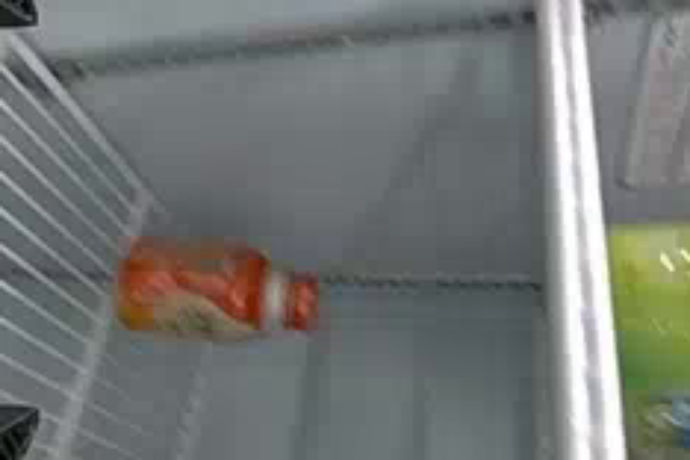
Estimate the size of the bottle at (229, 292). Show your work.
Actual size ≈ 12.8 cm
Edge pixels: (118, 286), (316, 297)
Size in pixels = √((316 − 118)² + (297 − 286)²) = 198 px
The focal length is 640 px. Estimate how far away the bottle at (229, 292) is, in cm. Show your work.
Depth = focal length × actual size / size in pixels = 640 × 12.8 / 198 = 41.4 cm
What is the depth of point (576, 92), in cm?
21.4
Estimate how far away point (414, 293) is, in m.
0.55
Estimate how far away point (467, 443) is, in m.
0.49
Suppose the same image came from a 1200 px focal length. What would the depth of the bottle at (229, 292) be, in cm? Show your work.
Depth = focal length × actual size / size in pixels = 1200 × 12.8 / 198 = 77.6 cm
